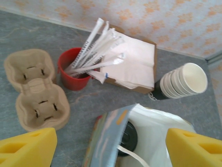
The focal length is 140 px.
**Question:** Test item: indicate whether the cardboard cup carrier at pixel [35, 91] is located left or right of the gripper.
**Answer:** The answer is left.

**Question:** Along the gripper's forward direction, how far do the fingertips have left to the cardboard cup carrier at pixel [35, 91]? Roughly is fine.
**Answer:** Something like 8 inches.

